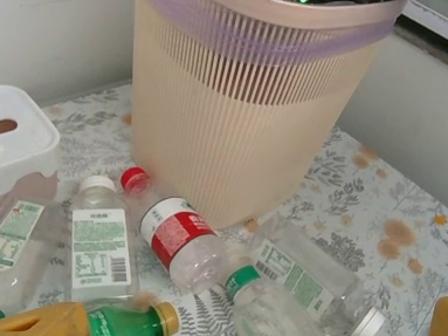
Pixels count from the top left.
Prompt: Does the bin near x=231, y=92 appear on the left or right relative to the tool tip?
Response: Left.

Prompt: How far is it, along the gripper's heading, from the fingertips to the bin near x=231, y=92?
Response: 334mm.

